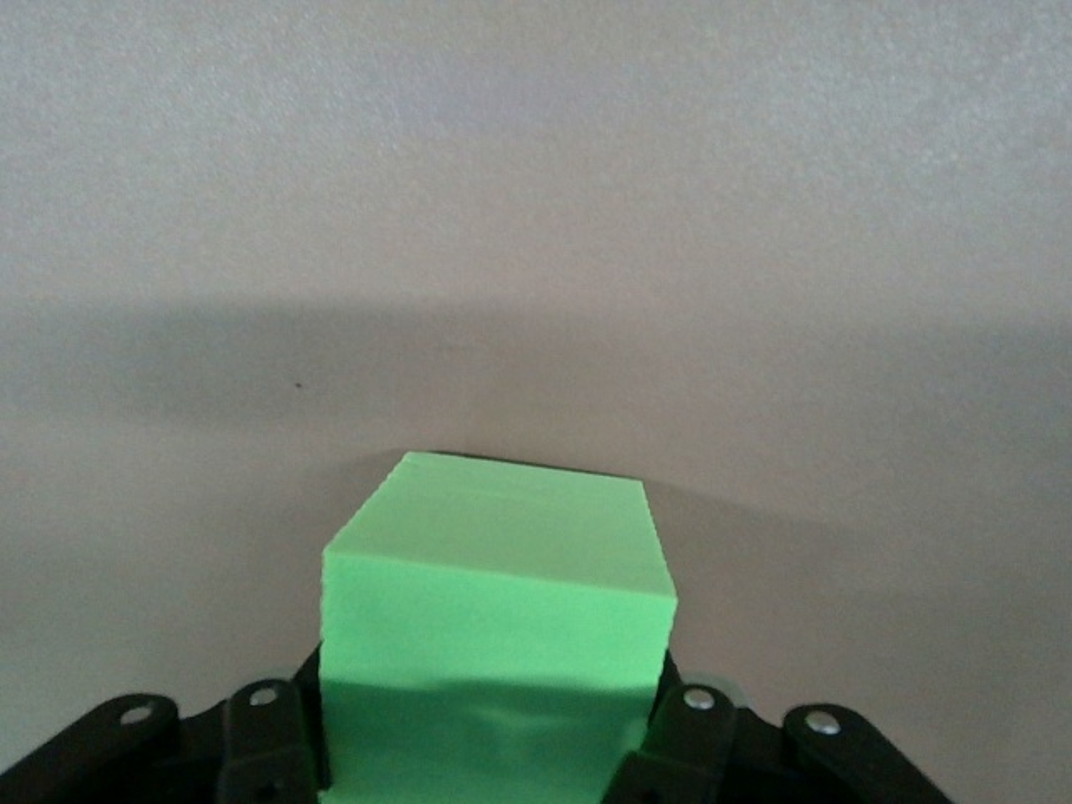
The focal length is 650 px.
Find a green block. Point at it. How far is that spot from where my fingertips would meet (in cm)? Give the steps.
Where the fingertips would meet: at (500, 654), depth ≈ 16.4 cm
Green block: at (499, 598), depth ≈ 10.8 cm
Forward = object depth − fingertip depth = 10.8 − 16.4 = -5.6 cm
Right of the fingertips ≈ 0.3 cm
Down from the fingertips ≈ -3.1 cm
Straight-line distance = √(forward² + right² + down²) = √((-5.6)² + 0.3² + (-3.1)²) = 6.4 cm
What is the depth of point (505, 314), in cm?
15.7
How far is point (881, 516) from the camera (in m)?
0.161
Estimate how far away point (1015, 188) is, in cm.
13.8
